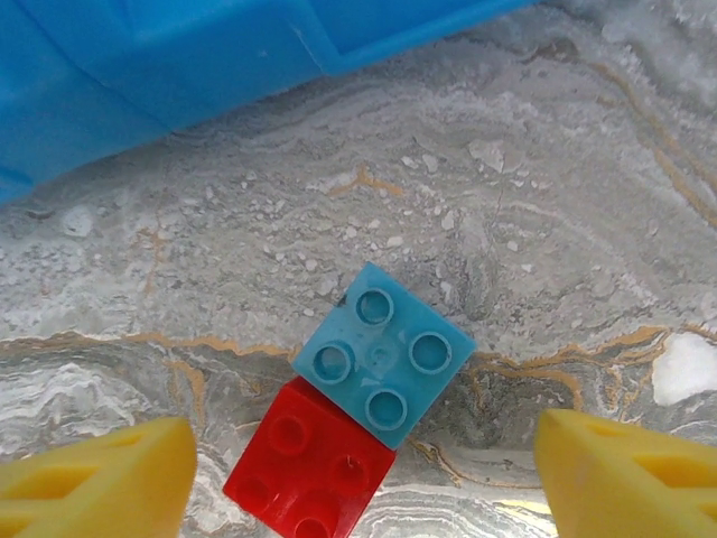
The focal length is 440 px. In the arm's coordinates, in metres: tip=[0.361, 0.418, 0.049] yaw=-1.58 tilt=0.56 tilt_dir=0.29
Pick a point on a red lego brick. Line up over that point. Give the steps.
Red lego brick: at (307, 475)
Going straight down, the gripper lands at: (370, 426)
Error right in the image ≈ -0.015 m
Error up in the image ≈ -0.012 m
Image right, in the arm's axes = (cos(yaw), sin(yaw)) = (cos(-1.58), sin(-1.58)) = (-0.009, -1.000)
Image up, in the arm's axes = (-sin(yaw), cos(yaw)) = (1.000, -0.009)
Move = error right × image right + error up × image up = -0.015 × (-0.009, -1.000) + (-0.012) × (1.000, -0.009) = (-0.012, 0.015) m
New position = tip + move = (0.361, 0.418) + (-0.012, 0.015) = (0.349, 0.433) m
Distance to move = √((-0.012)² + 0.015²) = 0.019 m
Lined up already (within 0.02 m)? 0.019 < 0.02, so yes
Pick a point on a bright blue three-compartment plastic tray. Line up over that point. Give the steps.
Bright blue three-compartment plastic tray: at (103, 75)
Going straight down, the gripper lands at: (370, 426)
Error right in the image ≈ -0.042 m
Error up in the image ≈ 0.070 m
Image right, in the arm's axes = (cos(yaw), sin(yaw)) = (cos(-1.58), sin(-1.58)) = (-0.009, -1.000)
Image up, in the arm's axes = (-sin(yaw), cos(yaw)) = (1.000, -0.009)
Move = error right × image right + error up × image up = -0.042 × (-0.009, -1.000) + 0.070 × (1.000, -0.009) = (0.070, 0.041) m
New position = tip + move = (0.361, 0.418) + (0.070, 0.041) = (0.431, 0.459) m
Distance to move = √(0.070² + 0.041²) = 0.081 m
Lined up already (within 0.02 m)? 0.081 ≥ 0.02, so no
